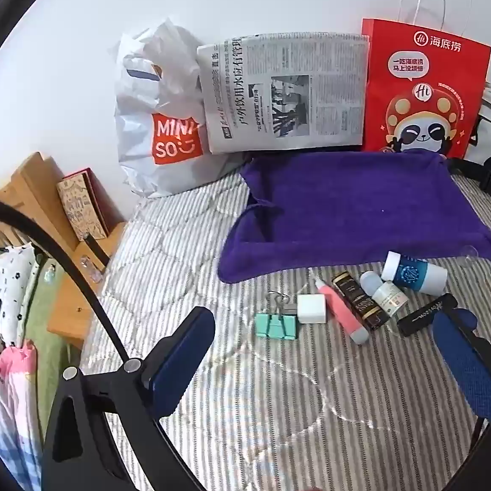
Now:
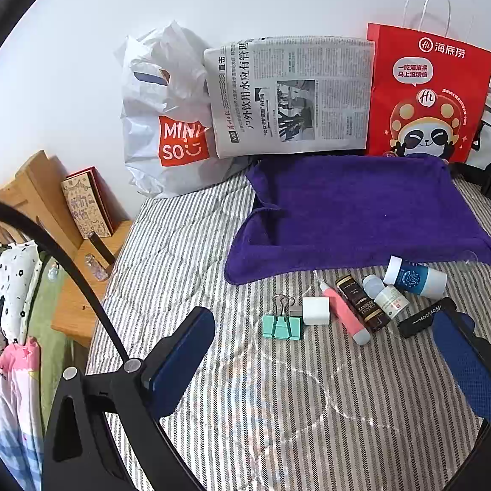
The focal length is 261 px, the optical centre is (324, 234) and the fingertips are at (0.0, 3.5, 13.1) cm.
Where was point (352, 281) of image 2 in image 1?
[349, 278]
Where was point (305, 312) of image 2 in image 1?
[300, 311]
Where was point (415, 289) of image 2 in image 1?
[414, 285]
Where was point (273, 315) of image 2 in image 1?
[267, 313]
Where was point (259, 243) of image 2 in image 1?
[253, 241]
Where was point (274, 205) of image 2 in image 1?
[268, 201]
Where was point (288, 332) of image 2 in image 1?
[283, 331]
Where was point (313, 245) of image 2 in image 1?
[308, 242]
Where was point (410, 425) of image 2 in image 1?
[411, 427]
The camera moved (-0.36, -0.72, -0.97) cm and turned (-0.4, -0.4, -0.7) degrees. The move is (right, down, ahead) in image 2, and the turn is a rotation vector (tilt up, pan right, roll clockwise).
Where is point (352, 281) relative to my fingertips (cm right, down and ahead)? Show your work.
Same point in image 1: (349, 278)
Lens distortion: small
Without the rotation = (349, 278) rotated by (0.4, 0.4, 0.7) degrees = (350, 276)
Shift in y = 276 - 281 = -5 px, too small to triangulate
Estimated depth ≈ 30.8 cm
Right of the camera = (x - centre x) · depth / focal length = (352 - 324) · 30.8 / 261 = 3.3 cm
Down from the camera = (y - centre y) · depth / focal length = (281 - 234) · 30.8 / 261 = 5.5 cm
From the fingertips = (right, down, depth) - fingertips = (3.3, 5.5, 30.8) - (0.0, 3.5, 13.1) = (3.3, 2.0, 17.7) cm
Would the fingertips close on that exact spot? no
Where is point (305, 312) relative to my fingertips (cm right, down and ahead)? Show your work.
Same point in image 1: (300, 311)
Lens distortion: small
Without the rotation = (300, 311) rotated by (0.4, 0.4, 0.7) degrees = (301, 309)
Shift in x = 301 - 305 = -4 px, too small to triangulate
Estimated depth ≈ 26.4 cm
Right of the camera ≈ -2.0 cm
Down from the camera ≈ 8.2 cm
From the fingertips = (right, down, depth) - fingertips = (-2.0, 8.2, 26.4) - (0.0, 3.5, 13.1) = (-2.0, 4.7, 13.3) cm
Would the fingertips close on that exact spot? no
